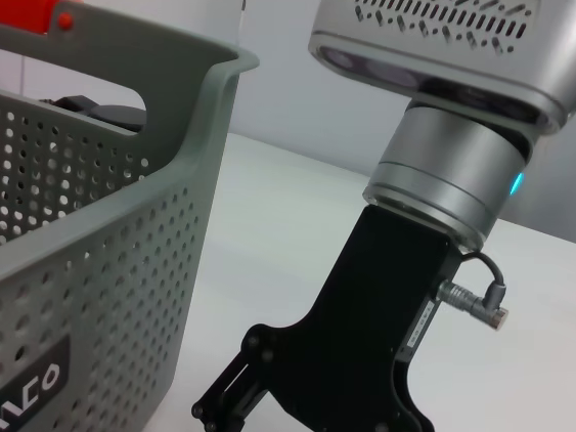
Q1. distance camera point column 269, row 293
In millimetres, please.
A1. I'd say 472 mm.

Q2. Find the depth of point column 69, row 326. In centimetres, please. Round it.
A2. Its depth is about 20 cm.

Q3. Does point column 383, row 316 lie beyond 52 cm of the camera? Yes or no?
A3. No.

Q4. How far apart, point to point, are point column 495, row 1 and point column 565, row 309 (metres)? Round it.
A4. My estimate is 0.44 m.

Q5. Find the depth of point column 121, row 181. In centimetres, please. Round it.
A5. I'd estimate 35 cm.

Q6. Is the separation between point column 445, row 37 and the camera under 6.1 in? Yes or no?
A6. No.

